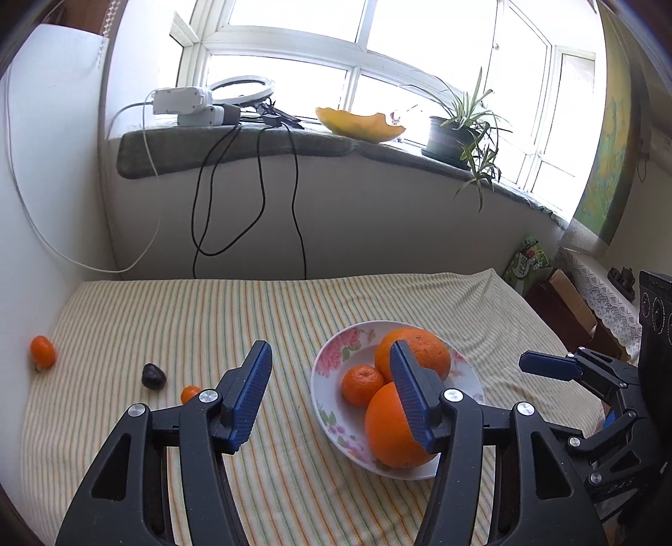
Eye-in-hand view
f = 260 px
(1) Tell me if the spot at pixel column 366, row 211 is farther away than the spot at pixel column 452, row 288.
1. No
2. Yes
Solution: 2. Yes
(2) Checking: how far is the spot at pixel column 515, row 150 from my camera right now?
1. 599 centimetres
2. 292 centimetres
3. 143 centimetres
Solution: 3. 143 centimetres
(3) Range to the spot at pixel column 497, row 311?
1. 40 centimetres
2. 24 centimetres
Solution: 1. 40 centimetres
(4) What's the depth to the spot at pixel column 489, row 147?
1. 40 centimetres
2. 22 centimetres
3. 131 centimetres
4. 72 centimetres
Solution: 1. 40 centimetres
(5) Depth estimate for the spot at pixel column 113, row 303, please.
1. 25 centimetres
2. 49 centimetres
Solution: 1. 25 centimetres
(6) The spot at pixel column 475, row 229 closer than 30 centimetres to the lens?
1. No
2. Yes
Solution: 1. No
